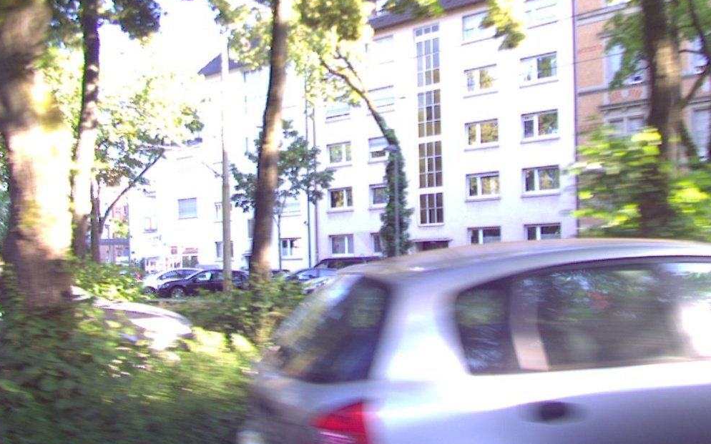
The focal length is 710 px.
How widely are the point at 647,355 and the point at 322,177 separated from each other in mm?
26483

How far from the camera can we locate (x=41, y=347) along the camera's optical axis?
16.8ft

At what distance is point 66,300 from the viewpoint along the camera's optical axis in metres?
5.36

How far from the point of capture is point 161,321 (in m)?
7.60

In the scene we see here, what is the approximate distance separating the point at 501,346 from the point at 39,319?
11.0ft

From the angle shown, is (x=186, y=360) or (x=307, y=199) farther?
(x=307, y=199)

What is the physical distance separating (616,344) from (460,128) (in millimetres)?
35958

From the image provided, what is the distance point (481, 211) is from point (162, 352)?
33079 mm

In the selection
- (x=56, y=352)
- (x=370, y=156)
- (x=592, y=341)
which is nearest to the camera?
(x=592, y=341)

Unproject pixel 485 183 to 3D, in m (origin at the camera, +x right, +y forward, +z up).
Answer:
(7.59, 42.00, 2.19)

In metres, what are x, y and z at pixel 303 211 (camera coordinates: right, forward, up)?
(-3.29, 45.38, 0.57)

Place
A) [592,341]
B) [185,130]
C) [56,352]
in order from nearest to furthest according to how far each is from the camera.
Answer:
[592,341]
[56,352]
[185,130]

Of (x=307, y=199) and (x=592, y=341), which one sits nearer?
(x=592, y=341)

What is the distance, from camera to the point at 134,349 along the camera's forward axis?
5.80 metres

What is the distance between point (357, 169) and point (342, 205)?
4781mm

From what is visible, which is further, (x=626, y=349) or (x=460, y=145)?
(x=460, y=145)

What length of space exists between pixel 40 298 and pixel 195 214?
157ft

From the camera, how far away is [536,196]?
35694 millimetres

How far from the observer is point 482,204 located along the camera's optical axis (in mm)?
37534

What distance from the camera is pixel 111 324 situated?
556 centimetres

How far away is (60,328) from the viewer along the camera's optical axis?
5.24 metres

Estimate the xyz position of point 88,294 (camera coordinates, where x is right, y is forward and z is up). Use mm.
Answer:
(-2241, 5961, -589)

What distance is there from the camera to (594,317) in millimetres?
3152
